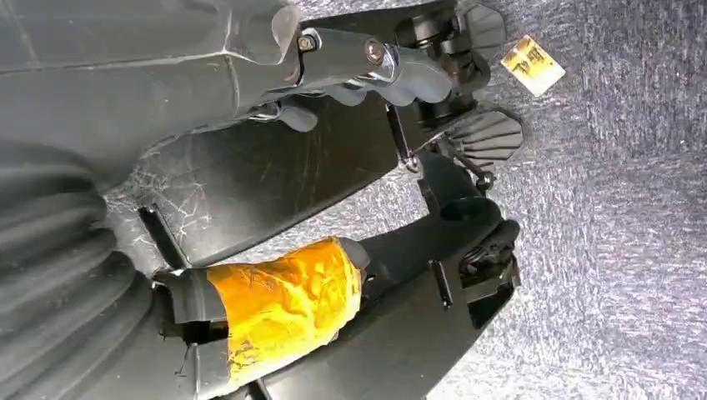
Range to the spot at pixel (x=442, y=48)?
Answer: Its depth is about 22.0cm.
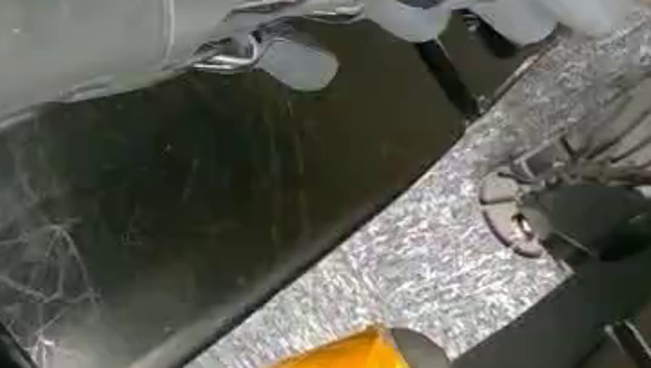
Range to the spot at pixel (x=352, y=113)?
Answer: Its depth is about 20.5cm.
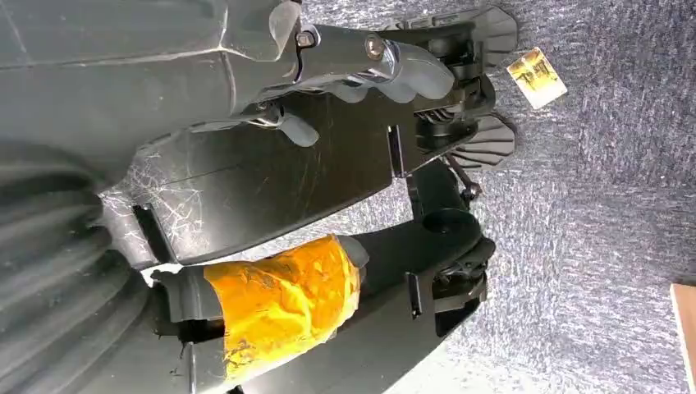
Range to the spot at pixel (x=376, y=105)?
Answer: Its depth is about 19.8cm.
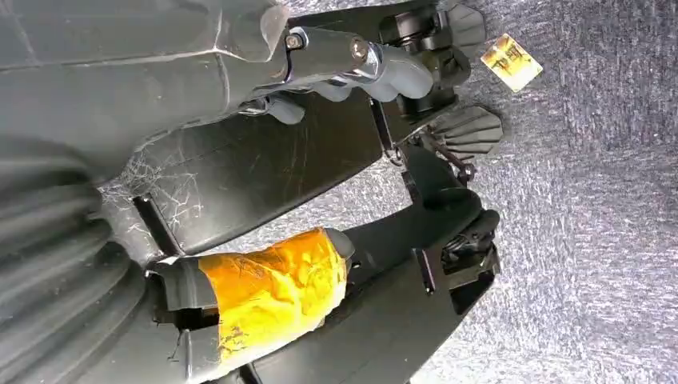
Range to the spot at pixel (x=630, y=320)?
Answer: Its depth is about 56.3cm.
